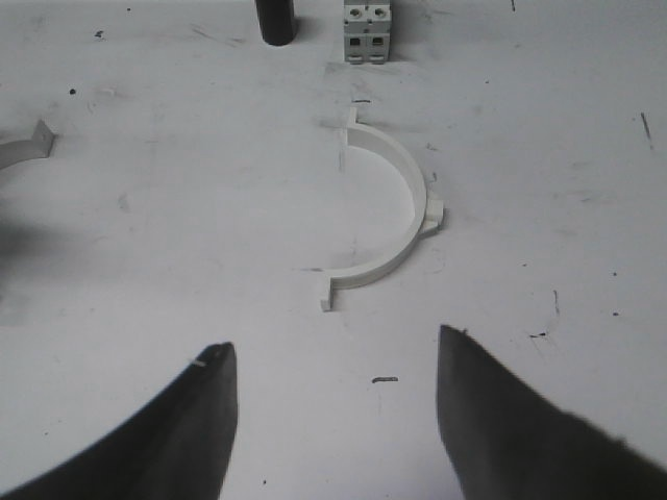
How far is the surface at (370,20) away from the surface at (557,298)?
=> 0.238 m.
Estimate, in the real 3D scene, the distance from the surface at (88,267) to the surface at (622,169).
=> 0.379 m.
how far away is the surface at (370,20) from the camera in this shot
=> 0.385 m.
